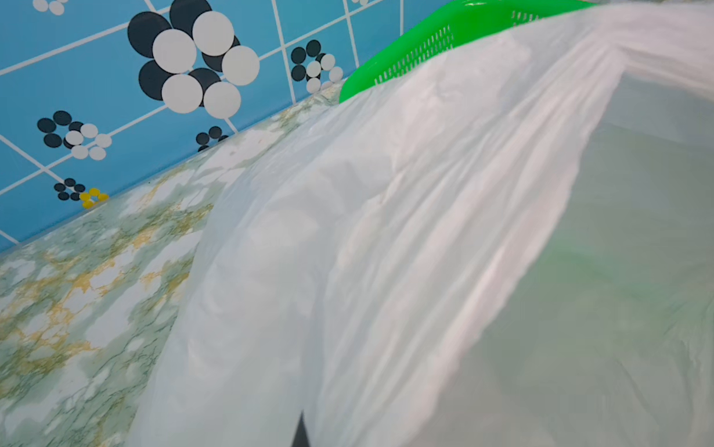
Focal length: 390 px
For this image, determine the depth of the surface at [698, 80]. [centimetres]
8.2 centimetres from the camera.

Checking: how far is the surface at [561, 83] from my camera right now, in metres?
Around 0.080 metres.

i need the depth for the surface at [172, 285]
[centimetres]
I'd say 42.1 centimetres.

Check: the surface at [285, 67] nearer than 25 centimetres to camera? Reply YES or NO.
NO

